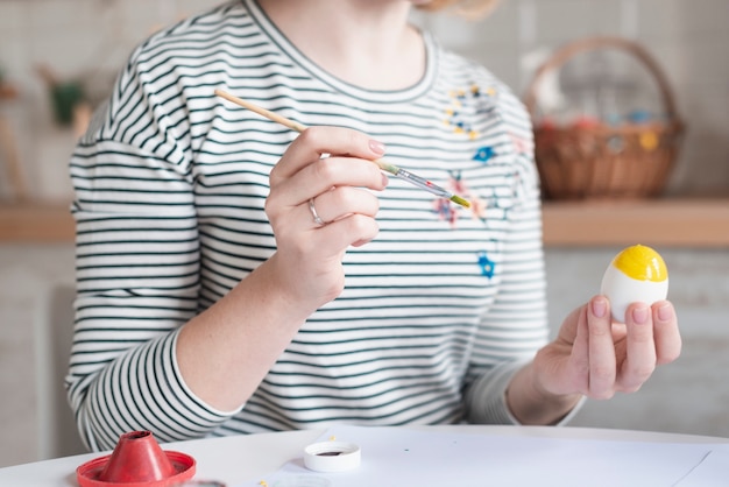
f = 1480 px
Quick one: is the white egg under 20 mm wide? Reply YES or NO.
NO
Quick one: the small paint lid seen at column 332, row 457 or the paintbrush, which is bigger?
paintbrush
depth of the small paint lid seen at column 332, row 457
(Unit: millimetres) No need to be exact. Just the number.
951
